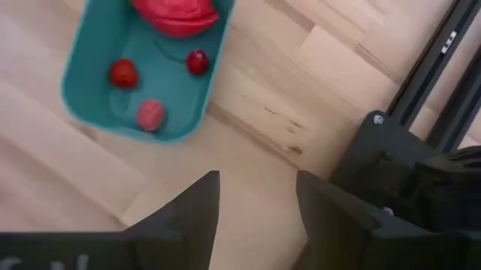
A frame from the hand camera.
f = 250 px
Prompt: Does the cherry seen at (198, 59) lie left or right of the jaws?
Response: Hmm, left.

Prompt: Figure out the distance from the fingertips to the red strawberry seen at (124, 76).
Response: It's 6.9 in.

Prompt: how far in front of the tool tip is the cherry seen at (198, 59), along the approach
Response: That'd be 5.6 in.

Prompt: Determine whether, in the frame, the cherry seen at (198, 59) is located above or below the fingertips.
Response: The cherry seen at (198, 59) appears above the fingertips in the frame.

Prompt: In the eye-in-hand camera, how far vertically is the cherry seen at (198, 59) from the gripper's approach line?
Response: Just 1.7 in up.

